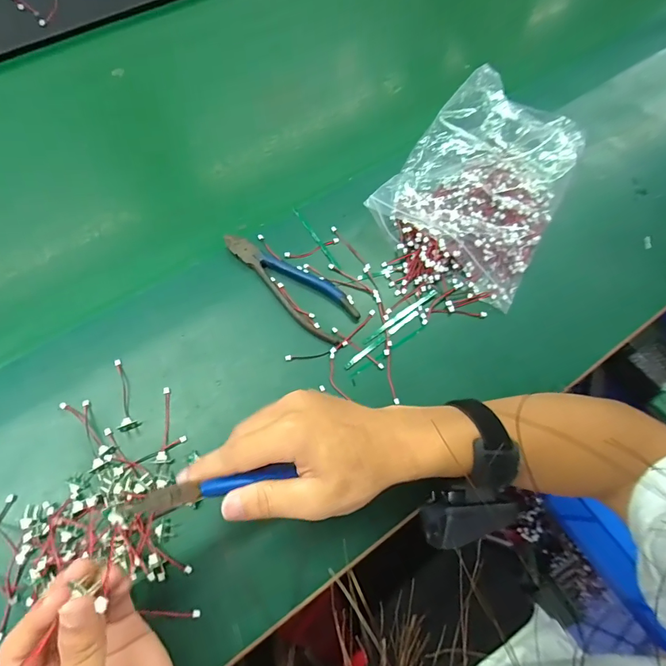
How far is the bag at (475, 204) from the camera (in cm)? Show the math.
Edges: (569, 119), (462, 283)
True size parallel to the image plane ≈ 20.0 cm
Apparent size = √((569 − 462)² + (283 − 119)²) = 196 px
Focal length ≈ 410 px
Depth = focal length × true size ÷ apparent size = 410 × 20.0 ÷ 196 = 41.8 cm
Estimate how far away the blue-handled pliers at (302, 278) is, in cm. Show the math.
Edges: (225, 244), (342, 340)
True size parallel to the image plane ≈ 14.3 cm
Apparent size = √((342 − 225)² + (340 − 244)²) = 151 px
Depth = focal length × true size ÷ apparent size = 410 × 14.3 ÷ 151 = 38.8 cm
